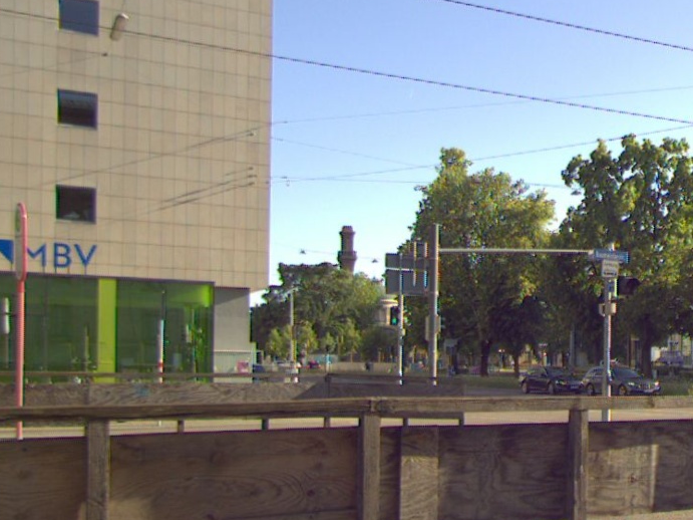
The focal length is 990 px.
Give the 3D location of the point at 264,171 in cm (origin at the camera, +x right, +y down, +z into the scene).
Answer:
(-300, -333, 4133)

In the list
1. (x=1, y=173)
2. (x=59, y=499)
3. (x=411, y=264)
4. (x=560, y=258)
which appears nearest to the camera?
(x=59, y=499)

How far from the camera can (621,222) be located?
64933 millimetres

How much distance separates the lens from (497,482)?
6.12 meters

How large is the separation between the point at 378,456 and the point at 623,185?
59432 millimetres

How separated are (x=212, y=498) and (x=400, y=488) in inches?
42.3

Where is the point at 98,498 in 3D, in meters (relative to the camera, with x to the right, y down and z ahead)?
(-1.23, 1.18, 5.37)

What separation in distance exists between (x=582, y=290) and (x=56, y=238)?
41.8 m

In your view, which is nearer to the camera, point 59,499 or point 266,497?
point 59,499

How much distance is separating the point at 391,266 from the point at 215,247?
8.27m

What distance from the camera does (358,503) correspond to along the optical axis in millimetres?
5731

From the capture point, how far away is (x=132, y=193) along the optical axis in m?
39.8

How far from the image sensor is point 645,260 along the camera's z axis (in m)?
60.7

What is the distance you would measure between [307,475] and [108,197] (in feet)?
115

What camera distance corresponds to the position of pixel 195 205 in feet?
133

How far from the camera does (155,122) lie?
40.3m

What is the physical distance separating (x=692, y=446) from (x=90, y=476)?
3.91 meters

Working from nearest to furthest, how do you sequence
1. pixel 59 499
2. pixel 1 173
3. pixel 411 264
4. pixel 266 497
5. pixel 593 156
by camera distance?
1. pixel 59 499
2. pixel 266 497
3. pixel 411 264
4. pixel 1 173
5. pixel 593 156

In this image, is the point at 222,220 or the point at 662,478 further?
the point at 222,220

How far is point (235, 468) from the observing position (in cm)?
560

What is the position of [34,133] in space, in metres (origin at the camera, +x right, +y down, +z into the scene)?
(-10.64, -4.18, 38.97)

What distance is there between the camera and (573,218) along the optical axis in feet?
217

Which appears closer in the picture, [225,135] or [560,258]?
[225,135]
